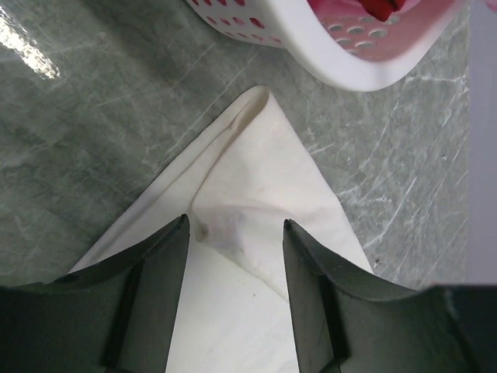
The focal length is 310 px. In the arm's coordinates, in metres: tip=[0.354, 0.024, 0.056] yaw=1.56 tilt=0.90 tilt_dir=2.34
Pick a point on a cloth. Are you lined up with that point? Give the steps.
Cloth: pixel (247, 176)
Where the gripper would land if lowered vertically: (191, 202)
Offset right in the image ≈ 0.041 m
Offset up in the image ≈ 0.009 m
Image right, in the arm's axes = (cos(yaw), sin(yaw)) = (cos(1.56), sin(1.56)) = (0.011, 1.000)
Image up, in the arm's axes = (-sin(yaw), cos(yaw)) = (-1.000, 0.011)
Move = offset right × image right + offset up × image up = 0.041 × (0.011, 1.000) + 0.009 × (-1.000, 0.011) = (-0.009, 0.041) m
Target = tip + move = (0.354, 0.024) + (-0.009, 0.041) = (0.345, 0.065) m
Distance to move = √((-0.009)² + 0.041²) = 0.042 m
Lined up (within 0.02 m)? 0.042 ≥ 0.02, so no
